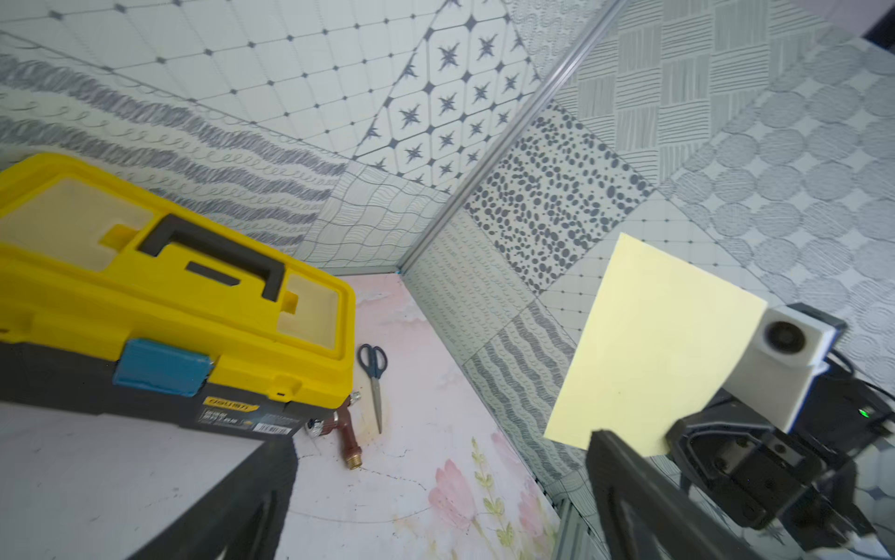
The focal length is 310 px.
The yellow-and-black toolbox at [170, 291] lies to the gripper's left.
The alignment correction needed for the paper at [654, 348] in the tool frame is 12.5 centimeters right and 3.3 centimeters down.
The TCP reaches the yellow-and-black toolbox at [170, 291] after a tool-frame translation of 25.1 centimeters left, 5.8 centimeters down and 19.0 centimeters forward.
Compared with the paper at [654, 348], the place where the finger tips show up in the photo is lower.
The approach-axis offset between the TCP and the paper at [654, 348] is 8.4 centimeters.
